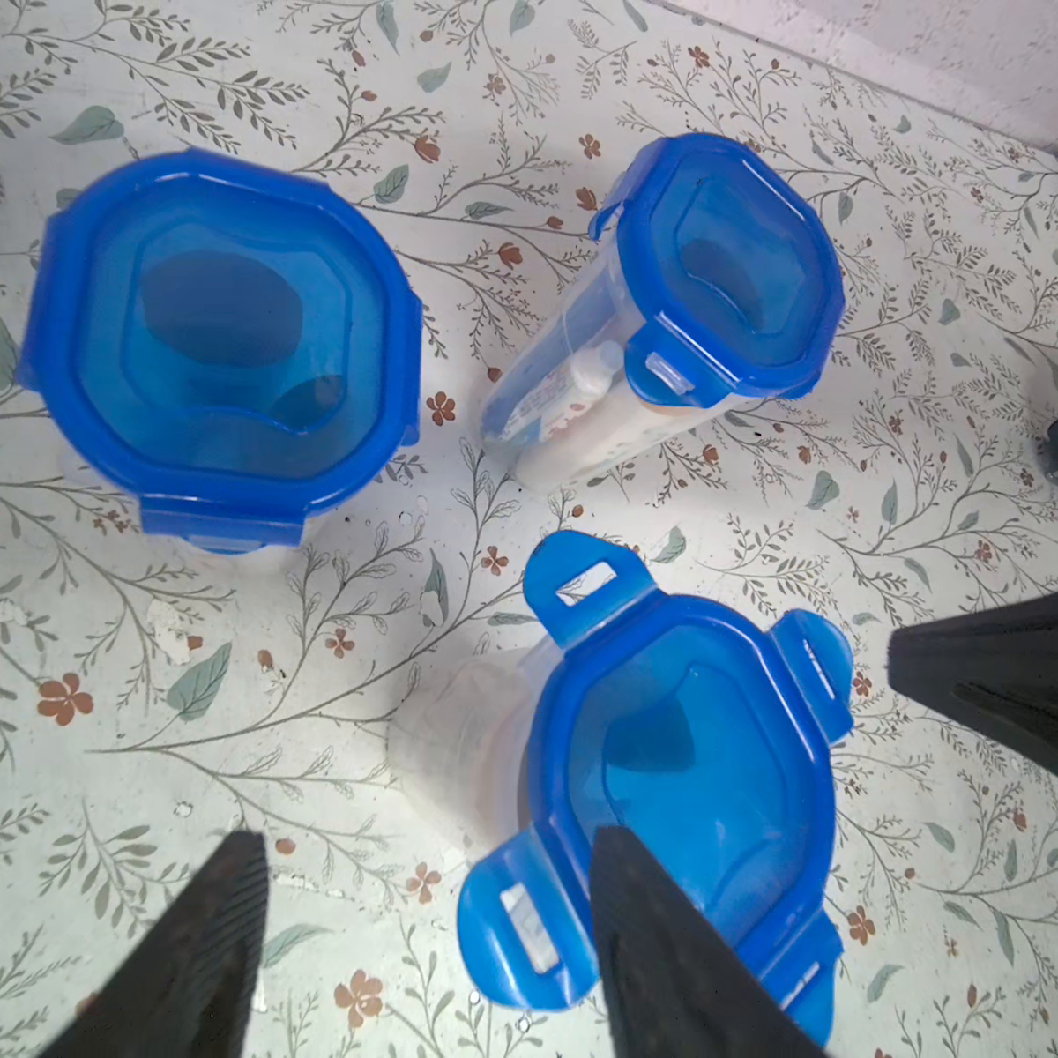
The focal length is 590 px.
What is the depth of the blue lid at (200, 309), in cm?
12.5
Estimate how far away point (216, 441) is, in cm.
12.7
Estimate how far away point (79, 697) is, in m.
0.23
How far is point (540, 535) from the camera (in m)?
0.30
